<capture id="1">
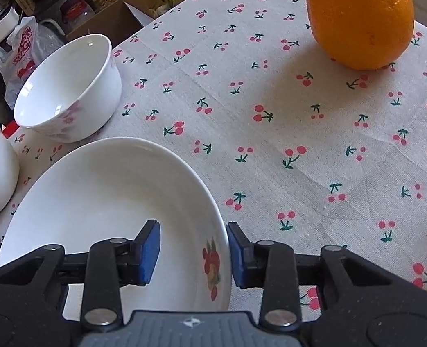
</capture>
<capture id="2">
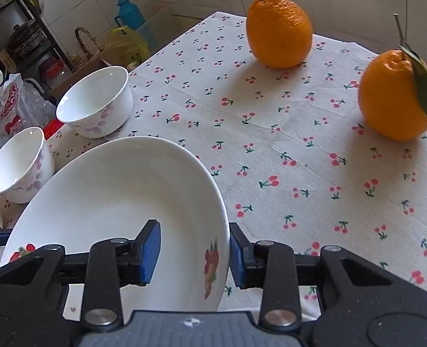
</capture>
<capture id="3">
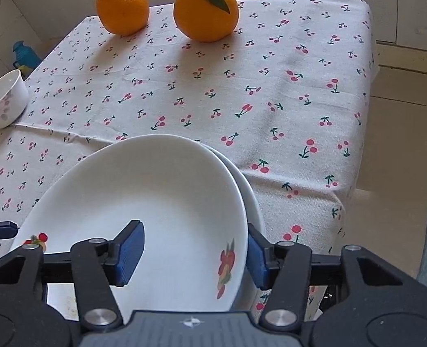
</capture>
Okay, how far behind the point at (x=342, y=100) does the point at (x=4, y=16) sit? Around 1.170 metres
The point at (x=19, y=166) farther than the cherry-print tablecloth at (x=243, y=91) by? Around 0.050 metres
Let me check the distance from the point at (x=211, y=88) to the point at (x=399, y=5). Around 0.865 metres
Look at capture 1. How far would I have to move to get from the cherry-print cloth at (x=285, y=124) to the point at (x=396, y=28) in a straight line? Around 0.103 metres
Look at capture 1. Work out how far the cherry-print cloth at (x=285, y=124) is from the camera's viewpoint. Around 0.204 metres
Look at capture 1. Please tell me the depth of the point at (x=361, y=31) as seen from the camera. Around 0.161 metres
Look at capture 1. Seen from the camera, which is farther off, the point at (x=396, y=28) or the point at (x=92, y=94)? The point at (x=92, y=94)
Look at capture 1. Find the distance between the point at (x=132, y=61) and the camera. Around 0.295 metres
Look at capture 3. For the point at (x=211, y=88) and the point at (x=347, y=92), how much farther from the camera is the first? Around 0.053 metres
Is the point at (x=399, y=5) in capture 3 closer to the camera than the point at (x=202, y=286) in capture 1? No
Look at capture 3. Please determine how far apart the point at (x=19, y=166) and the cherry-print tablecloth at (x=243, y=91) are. Around 0.299 metres
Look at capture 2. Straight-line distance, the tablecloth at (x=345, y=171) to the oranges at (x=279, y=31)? Around 0.169 metres
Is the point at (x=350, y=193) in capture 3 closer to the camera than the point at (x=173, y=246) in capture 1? No
